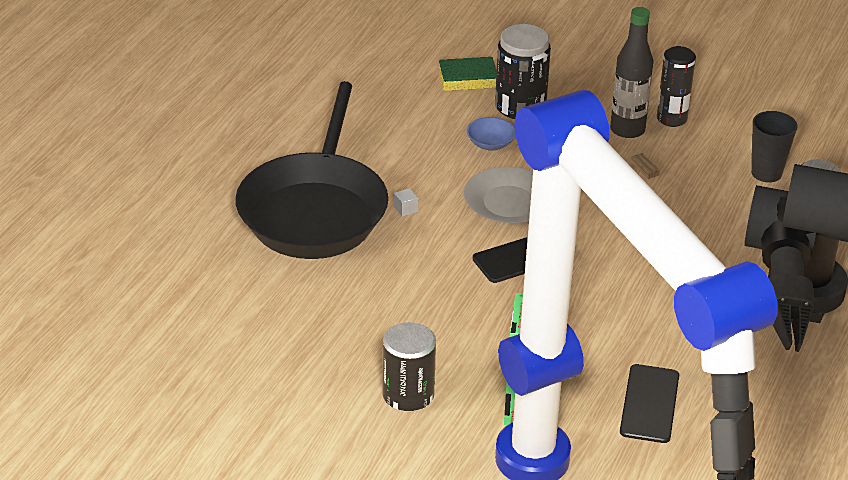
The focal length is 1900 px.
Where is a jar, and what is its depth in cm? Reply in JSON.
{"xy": [522, 68], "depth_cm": 315.5}
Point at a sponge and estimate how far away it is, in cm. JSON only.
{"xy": [467, 73], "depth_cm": 328.8}
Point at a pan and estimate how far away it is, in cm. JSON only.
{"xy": [313, 198], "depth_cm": 304.1}
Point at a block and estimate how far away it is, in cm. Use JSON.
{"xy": [405, 202], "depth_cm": 300.1}
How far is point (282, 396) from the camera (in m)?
2.693
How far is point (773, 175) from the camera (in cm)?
309.6
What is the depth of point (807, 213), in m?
2.658
